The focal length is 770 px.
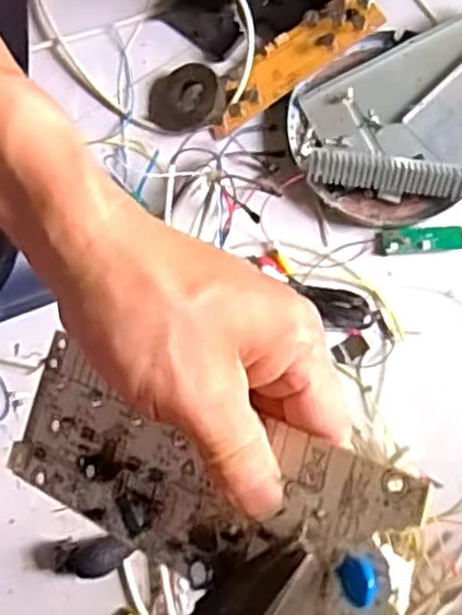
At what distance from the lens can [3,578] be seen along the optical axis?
2.434 feet

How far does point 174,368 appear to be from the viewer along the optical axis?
0.261m

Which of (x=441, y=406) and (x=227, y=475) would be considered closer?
(x=227, y=475)

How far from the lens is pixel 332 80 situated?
0.758 m

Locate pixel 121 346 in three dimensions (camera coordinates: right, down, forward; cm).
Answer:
(-3.7, 1.2, 26.5)

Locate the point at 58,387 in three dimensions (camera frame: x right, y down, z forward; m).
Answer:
(-0.081, 0.036, 0.369)

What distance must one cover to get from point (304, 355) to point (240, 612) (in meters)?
0.089

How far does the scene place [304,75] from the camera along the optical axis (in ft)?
2.444

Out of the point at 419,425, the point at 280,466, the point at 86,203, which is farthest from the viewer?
the point at 419,425

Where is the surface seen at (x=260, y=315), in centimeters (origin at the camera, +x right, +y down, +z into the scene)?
(1.0, 0.2, 27.1)

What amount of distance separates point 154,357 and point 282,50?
566mm

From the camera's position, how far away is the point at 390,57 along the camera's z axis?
2.461ft

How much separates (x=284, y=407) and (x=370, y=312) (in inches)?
18.39

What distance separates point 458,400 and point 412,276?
0.402 feet

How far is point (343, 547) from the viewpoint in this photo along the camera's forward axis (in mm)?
284

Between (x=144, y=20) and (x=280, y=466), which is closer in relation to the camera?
(x=280, y=466)

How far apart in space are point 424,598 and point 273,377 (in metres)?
0.515

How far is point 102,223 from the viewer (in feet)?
0.891

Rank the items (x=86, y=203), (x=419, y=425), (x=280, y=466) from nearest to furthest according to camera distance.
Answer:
(x=86, y=203)
(x=280, y=466)
(x=419, y=425)

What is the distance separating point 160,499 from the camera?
1.077ft

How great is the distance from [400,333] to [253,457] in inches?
19.12

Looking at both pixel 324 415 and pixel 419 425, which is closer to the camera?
pixel 324 415

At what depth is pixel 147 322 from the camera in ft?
0.860
